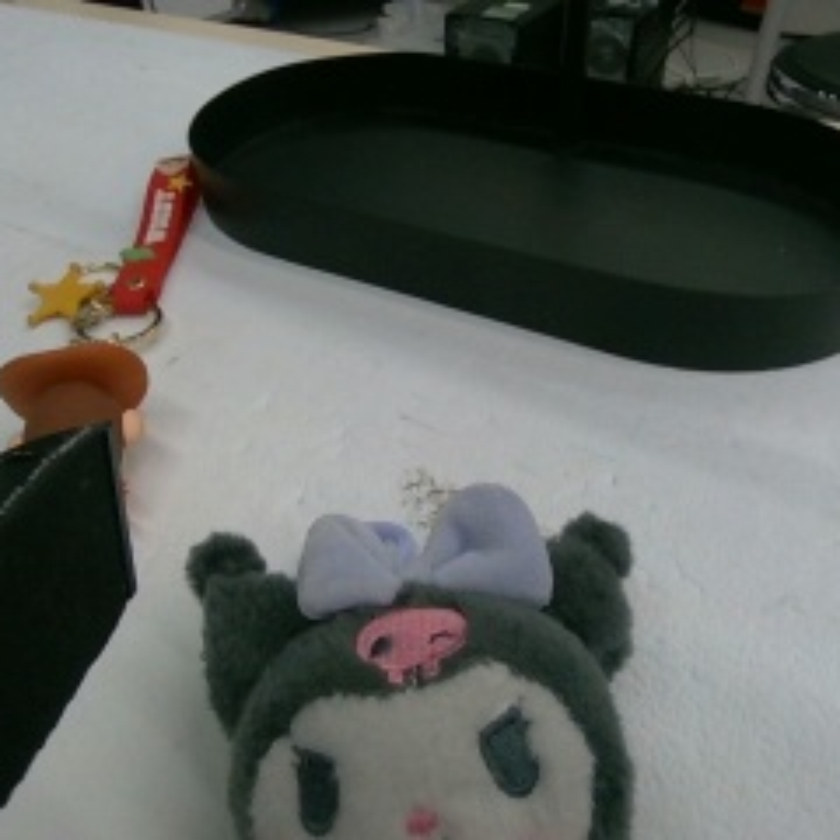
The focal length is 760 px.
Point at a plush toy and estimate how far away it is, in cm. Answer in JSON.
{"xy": [407, 673], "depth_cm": 11.5}
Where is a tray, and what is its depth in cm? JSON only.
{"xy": [677, 229], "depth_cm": 30.5}
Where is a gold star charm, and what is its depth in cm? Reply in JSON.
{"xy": [68, 292], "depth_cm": 28.5}
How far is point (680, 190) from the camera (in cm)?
32.7
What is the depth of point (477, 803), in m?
0.103
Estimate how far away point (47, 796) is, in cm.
15.5
